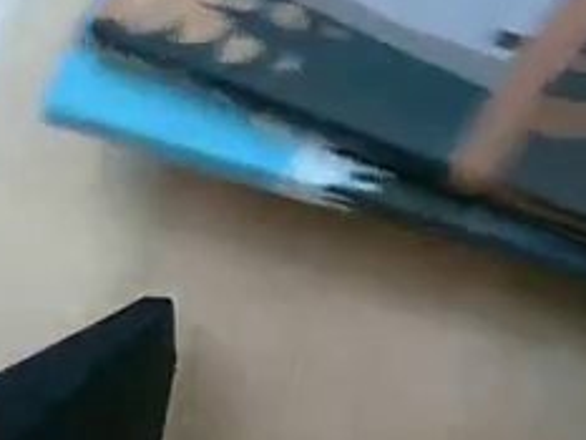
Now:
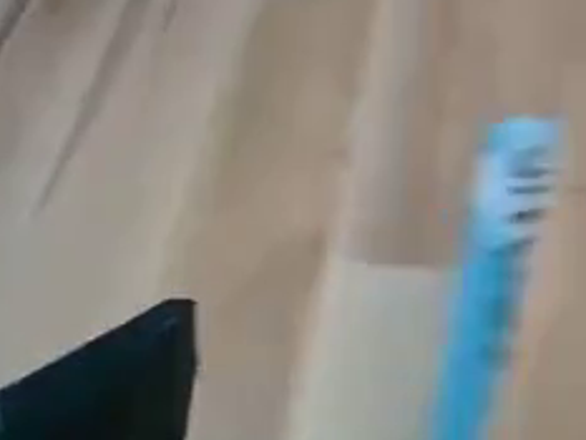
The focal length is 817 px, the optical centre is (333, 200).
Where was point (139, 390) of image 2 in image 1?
on the gripper
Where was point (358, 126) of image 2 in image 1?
out of view
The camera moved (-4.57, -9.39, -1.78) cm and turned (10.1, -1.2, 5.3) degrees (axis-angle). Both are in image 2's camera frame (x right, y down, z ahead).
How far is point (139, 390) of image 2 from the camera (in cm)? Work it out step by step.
In image 1: it moves with the camera, so can't triangulate
Estimated depth ≈ 7.8 cm
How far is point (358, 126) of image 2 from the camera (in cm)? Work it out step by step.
In image 1: out of view, so can't triangulate
Estimated depth ≈ 23.9 cm
